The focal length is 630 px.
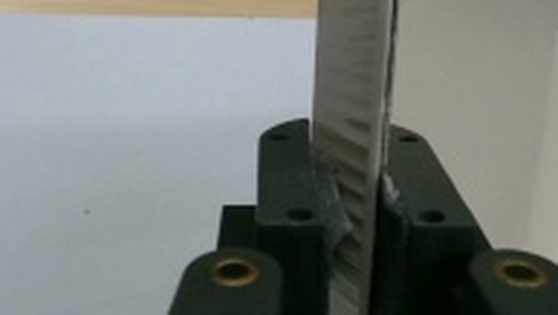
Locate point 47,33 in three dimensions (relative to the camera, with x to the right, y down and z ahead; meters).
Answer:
(-0.147, -0.079, 0.397)

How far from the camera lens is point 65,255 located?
0.297 meters

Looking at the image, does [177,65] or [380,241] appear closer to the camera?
[380,241]

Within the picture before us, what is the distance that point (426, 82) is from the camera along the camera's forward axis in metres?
0.160

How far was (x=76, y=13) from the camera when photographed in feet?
1.474

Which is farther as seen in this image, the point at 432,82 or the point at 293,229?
the point at 432,82

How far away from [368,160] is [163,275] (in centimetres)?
23.5

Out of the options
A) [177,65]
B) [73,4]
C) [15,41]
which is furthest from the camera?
[73,4]

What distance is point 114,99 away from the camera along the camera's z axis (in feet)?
1.232

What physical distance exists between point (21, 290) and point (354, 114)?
0.236m

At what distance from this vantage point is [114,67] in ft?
1.290

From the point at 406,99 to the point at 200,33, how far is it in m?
0.311

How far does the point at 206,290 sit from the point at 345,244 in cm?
3.0

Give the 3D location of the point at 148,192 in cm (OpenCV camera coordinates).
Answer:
(-6.9, 1.8, 33.8)

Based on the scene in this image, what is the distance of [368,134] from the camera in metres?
0.088

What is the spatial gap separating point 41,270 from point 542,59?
0.749ft

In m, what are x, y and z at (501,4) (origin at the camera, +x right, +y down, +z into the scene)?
(0.060, -0.042, 0.167)

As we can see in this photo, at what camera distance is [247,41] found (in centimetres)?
45.5

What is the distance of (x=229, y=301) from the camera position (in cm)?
6.5

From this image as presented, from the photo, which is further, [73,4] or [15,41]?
[73,4]

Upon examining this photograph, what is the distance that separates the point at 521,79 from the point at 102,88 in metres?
0.268

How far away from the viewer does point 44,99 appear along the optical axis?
1.176 feet

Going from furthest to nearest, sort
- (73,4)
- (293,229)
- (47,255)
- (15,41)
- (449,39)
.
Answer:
(73,4), (15,41), (47,255), (449,39), (293,229)
